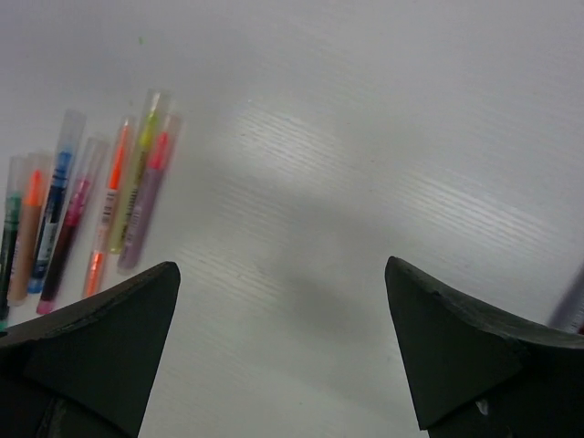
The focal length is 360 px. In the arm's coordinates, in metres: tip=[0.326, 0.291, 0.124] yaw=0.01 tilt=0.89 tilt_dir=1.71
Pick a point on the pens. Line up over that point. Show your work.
Pens: at (74, 213)
Where the gripper would land: (308, 250)
Error right in the picture ~ -0.171 m
Error up in the picture ~ 0.027 m
Picture right, in the arm's axes = (cos(yaw), sin(yaw)) = (cos(0.01), sin(0.01)) = (1.000, 0.010)
Picture up, in the arm's axes = (-sin(yaw), cos(yaw)) = (-0.010, 1.000)
Move = error right * picture right + error up * picture up = -0.171 * (1.000, 0.010) + 0.027 * (-0.010, 1.000) = (-0.171, 0.025) m
Goal = tip + move = (0.326, 0.291) + (-0.171, 0.025) = (0.155, 0.316) m
Distance to move = sqrt((-0.171)**2 + 0.025**2) = 0.173 m
Lined up already (within 0.02 m)? 0.173 >= 0.02, so no
